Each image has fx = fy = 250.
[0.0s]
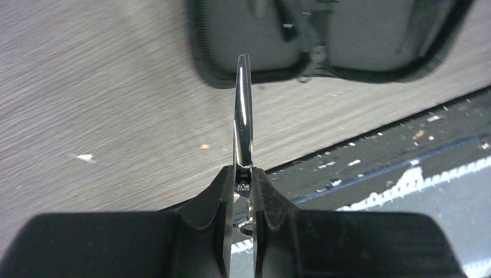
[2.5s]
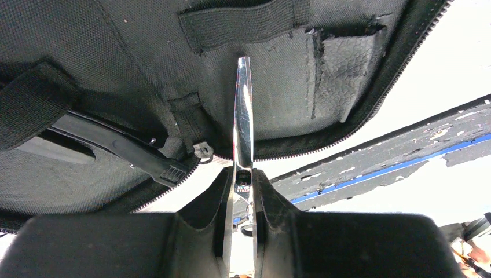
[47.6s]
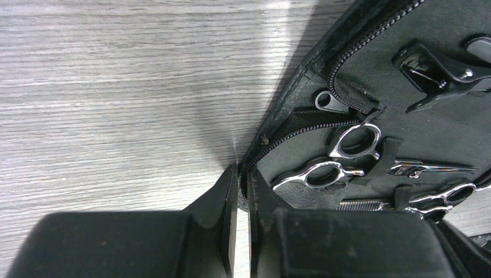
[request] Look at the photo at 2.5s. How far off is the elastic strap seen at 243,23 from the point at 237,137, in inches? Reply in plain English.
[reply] About 2.4 in, straight-line.
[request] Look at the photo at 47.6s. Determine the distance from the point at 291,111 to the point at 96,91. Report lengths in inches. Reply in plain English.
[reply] About 3.5 in apart.
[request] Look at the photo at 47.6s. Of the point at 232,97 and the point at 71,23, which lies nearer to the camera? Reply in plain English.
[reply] That would be the point at 71,23.
